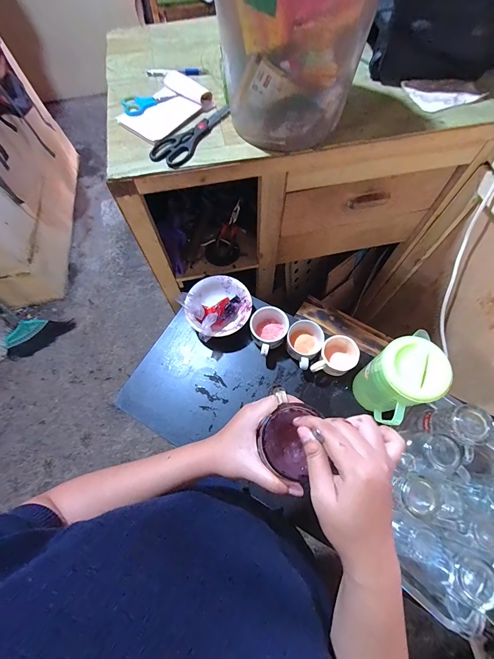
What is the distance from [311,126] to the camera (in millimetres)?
507

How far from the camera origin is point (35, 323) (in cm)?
135.5

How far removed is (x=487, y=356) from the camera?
29.04 inches

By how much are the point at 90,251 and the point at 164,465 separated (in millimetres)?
1594

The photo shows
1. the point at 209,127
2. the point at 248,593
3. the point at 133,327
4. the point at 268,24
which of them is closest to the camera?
the point at 248,593

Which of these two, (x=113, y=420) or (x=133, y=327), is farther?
(x=133, y=327)

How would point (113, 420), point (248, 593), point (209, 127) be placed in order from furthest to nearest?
point (113, 420) > point (209, 127) > point (248, 593)

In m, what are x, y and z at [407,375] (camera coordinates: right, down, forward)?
(0.264, 0.076, 0.487)

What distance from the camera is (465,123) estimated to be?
561 mm

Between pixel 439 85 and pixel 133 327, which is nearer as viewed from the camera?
pixel 439 85

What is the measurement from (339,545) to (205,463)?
0.159 metres

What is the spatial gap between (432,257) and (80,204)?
183.8cm

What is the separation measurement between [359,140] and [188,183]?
33.2cm

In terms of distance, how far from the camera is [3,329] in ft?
4.357

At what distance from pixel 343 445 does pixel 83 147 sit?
8.709 feet

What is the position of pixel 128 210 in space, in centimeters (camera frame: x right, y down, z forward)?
(-23.7, -23.8, 59.1)

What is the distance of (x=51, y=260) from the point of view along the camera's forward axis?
145.7 cm

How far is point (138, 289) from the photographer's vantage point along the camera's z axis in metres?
1.550

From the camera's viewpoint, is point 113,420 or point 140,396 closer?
point 140,396

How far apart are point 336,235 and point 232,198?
0.302 meters

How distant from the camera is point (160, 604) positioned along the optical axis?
207mm

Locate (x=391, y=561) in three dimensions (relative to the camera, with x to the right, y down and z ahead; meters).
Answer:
(0.120, 0.192, 0.245)

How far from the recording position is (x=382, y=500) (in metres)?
0.244
